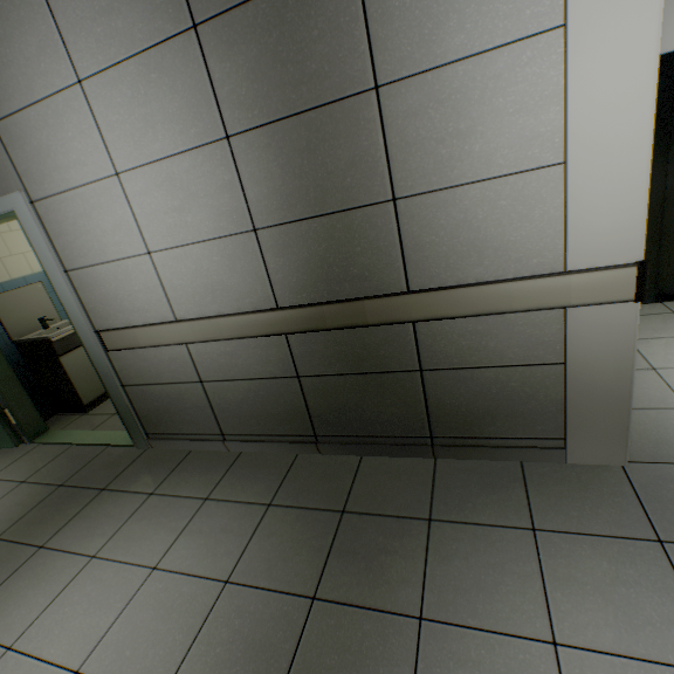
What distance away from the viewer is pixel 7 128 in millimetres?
2359

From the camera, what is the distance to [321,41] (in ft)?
5.49

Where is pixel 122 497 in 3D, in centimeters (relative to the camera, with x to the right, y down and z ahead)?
(-160, 120, 278)

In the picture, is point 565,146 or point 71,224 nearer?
point 565,146

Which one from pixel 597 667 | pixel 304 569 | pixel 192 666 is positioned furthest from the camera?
pixel 304 569

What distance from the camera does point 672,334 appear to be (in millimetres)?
3152

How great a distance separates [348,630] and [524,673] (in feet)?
2.24

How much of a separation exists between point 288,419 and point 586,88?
240 centimetres

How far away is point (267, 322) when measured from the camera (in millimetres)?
2346

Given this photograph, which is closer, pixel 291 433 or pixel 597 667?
pixel 597 667

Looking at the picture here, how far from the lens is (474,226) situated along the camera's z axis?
1.81 m

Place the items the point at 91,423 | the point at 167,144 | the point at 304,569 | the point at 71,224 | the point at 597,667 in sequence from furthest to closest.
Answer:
the point at 91,423 > the point at 71,224 > the point at 167,144 > the point at 304,569 > the point at 597,667

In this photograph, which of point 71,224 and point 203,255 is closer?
point 203,255

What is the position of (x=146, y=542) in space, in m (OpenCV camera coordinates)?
(-1.19, 1.28, 2.33)

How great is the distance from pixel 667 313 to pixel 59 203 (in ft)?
16.6

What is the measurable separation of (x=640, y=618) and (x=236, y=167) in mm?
2687

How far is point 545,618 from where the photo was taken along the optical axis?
4.93ft

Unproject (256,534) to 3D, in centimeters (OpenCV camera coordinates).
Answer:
(-47, 116, 220)

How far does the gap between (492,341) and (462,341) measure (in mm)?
149

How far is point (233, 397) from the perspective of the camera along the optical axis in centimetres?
277

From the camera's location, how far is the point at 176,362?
110 inches

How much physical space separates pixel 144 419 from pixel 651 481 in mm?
3507

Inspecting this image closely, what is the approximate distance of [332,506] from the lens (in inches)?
89.2
